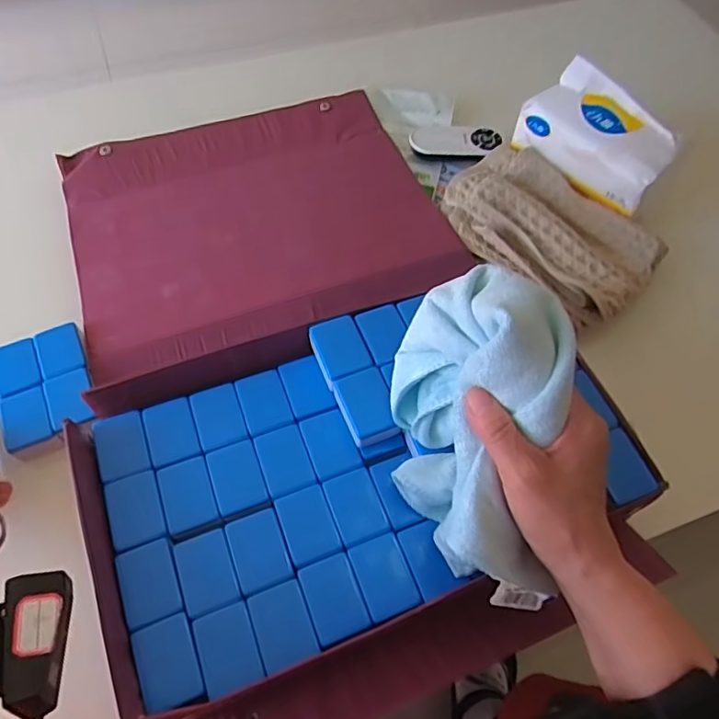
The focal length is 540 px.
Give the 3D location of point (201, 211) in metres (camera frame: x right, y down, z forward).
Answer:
(-0.167, -0.156, 0.573)

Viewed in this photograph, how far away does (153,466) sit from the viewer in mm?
394

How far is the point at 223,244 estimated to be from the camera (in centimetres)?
54.9

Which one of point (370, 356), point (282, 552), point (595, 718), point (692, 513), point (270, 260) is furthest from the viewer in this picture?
point (692, 513)

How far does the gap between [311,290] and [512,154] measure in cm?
29.5

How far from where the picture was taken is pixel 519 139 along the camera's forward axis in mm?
620

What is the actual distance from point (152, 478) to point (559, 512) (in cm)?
27.5

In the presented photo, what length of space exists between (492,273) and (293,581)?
238mm

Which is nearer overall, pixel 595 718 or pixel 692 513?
pixel 595 718

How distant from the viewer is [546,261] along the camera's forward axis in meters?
0.540

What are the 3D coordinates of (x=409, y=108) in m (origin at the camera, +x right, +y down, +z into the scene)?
(0.064, -0.321, 0.695)

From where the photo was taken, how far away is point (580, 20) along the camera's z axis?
3.086ft

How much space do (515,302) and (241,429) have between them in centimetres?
22.5

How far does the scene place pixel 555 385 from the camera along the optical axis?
0.294 meters

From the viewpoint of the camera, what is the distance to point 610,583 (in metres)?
0.285

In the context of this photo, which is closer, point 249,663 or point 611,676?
point 611,676

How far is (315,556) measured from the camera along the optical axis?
36.9cm

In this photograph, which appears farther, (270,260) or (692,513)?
(692,513)

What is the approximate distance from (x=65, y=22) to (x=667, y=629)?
6.276 ft

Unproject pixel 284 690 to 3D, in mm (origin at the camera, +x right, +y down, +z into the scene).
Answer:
(-51, 226, 370)

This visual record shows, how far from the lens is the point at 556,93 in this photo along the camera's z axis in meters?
0.579

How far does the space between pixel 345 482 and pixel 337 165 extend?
38.8cm

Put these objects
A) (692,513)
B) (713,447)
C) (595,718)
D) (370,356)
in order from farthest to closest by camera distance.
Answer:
(692,513) → (713,447) → (370,356) → (595,718)
